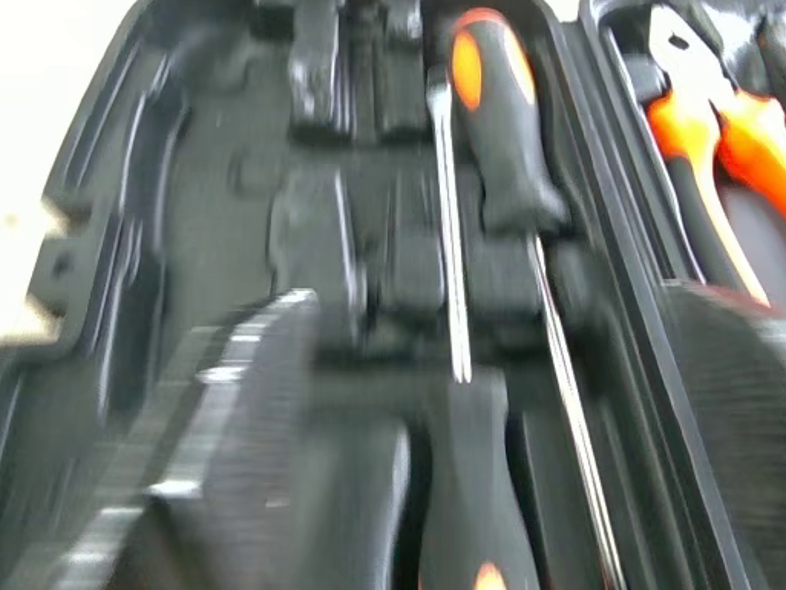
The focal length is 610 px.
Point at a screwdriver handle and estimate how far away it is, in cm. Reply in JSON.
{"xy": [489, 65], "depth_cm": 18.5}
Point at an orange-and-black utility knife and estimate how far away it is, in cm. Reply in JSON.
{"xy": [707, 121], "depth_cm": 17.5}
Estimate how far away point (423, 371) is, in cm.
14.0
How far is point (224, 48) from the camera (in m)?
0.204
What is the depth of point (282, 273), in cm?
14.5
